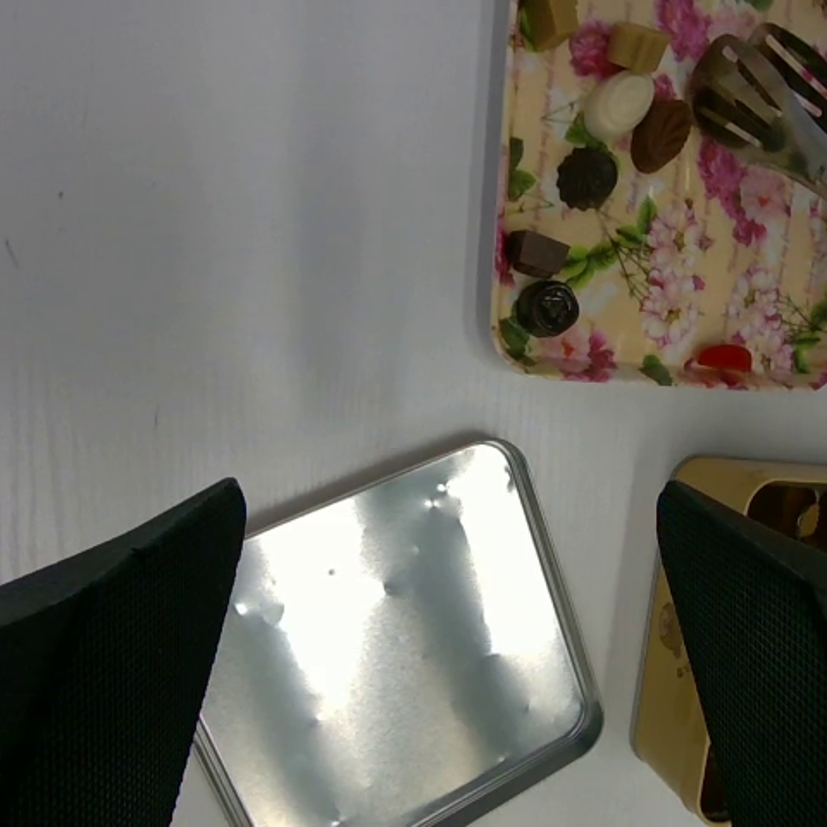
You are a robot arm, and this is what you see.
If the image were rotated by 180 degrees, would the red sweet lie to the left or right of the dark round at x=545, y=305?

left

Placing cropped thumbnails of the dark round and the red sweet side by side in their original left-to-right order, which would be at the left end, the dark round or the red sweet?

the dark round

